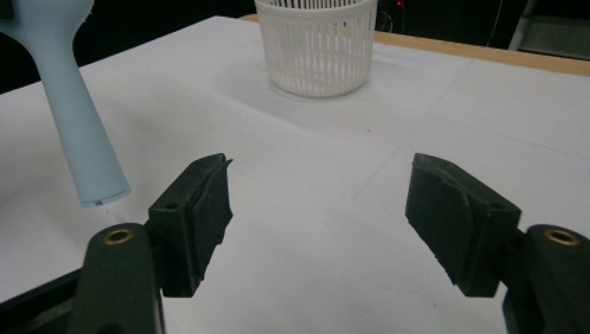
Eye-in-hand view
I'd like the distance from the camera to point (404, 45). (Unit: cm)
46.8
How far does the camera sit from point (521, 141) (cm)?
25.1
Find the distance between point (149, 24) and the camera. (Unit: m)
0.732
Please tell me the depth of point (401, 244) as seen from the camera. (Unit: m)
0.190
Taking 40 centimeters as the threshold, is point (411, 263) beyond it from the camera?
no
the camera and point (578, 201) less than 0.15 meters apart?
no
